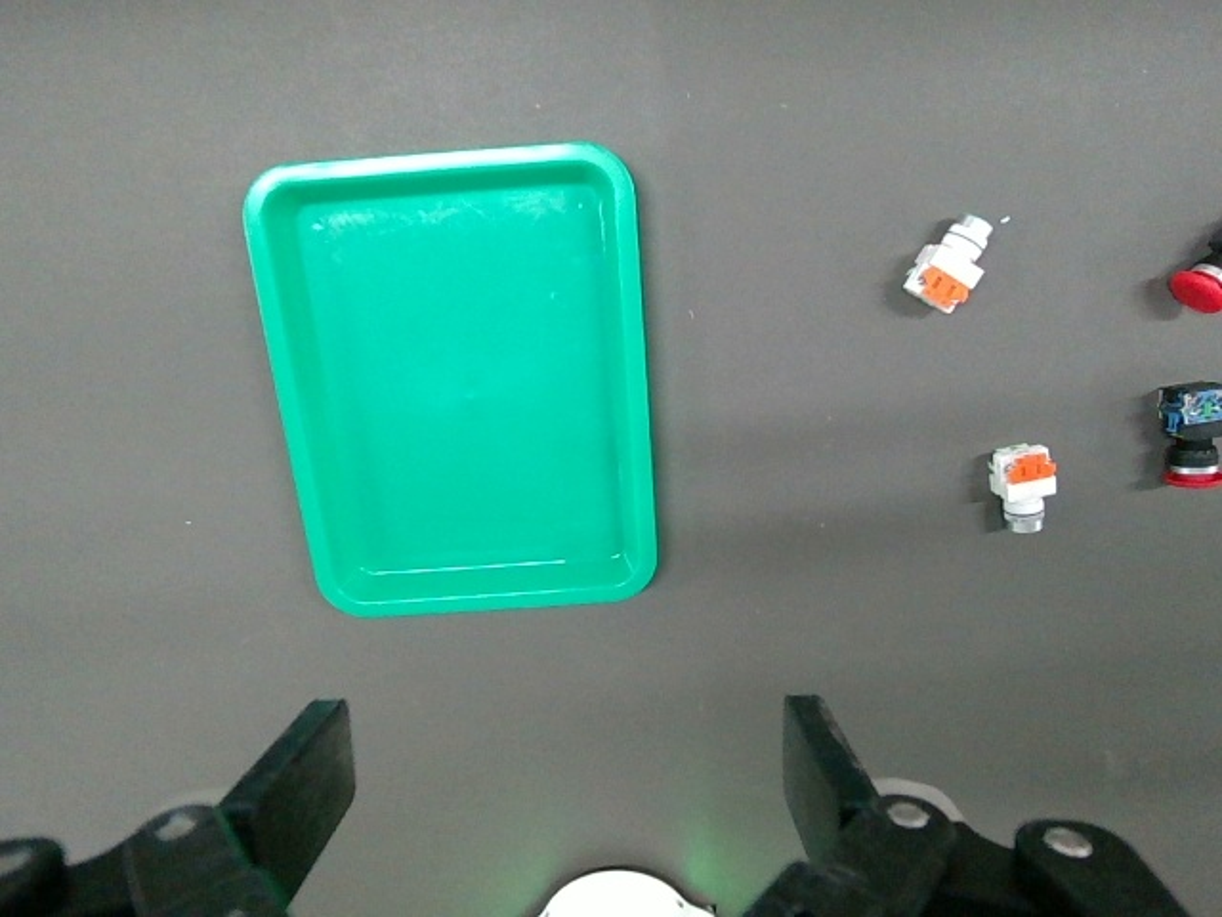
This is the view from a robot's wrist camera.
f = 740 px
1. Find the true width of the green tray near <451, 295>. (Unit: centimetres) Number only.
26.1
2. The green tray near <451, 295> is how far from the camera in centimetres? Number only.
53.3
